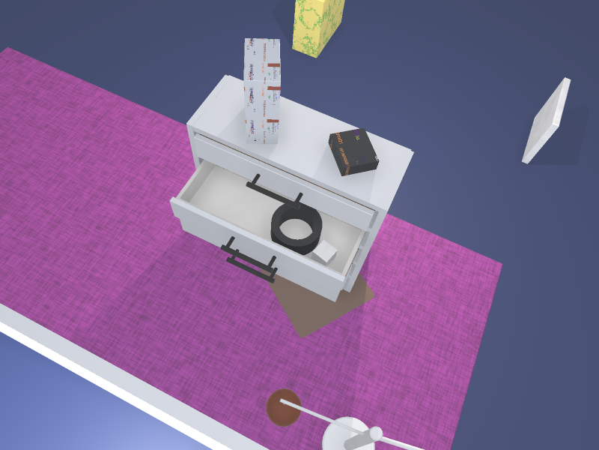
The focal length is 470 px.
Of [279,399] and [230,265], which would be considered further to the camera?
[230,265]

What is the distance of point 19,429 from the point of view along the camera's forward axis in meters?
1.742

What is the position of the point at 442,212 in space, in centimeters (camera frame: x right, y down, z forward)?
(72.1, -6.2, 234.1)

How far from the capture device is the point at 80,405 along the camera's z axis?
1.796 meters

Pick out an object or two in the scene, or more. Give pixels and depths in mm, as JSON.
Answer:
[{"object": "box", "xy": [353, 151], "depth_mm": 895}, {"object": "block", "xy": [324, 253], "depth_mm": 956}, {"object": "ball", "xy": [281, 410], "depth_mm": 839}]

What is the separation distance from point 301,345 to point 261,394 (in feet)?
0.493

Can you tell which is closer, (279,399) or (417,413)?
(279,399)

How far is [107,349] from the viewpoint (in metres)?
1.127

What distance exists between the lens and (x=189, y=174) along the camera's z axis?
4.551ft

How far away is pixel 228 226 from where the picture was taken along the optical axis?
3.087ft

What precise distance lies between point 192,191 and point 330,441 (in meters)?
0.640

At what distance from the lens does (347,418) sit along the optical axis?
107.7 cm

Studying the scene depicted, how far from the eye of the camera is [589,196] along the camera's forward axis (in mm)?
2454

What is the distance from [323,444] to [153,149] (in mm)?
954

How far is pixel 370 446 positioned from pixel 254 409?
0.902 ft

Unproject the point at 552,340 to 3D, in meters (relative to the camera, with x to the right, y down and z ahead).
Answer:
(1.120, 0.511, 2.057)

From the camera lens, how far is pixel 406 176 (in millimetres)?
2432

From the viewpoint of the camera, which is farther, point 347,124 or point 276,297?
point 276,297
